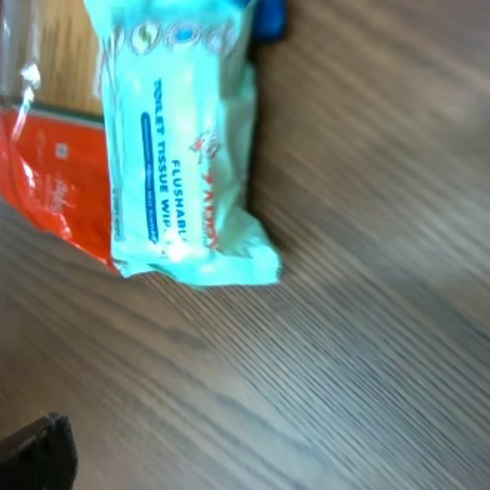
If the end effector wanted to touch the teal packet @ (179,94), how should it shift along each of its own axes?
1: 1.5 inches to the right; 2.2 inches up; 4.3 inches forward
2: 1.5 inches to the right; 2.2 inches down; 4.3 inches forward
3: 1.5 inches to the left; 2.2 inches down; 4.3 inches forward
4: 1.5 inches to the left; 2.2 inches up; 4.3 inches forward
4: 1.5 inches to the left; 2.2 inches up; 4.3 inches forward
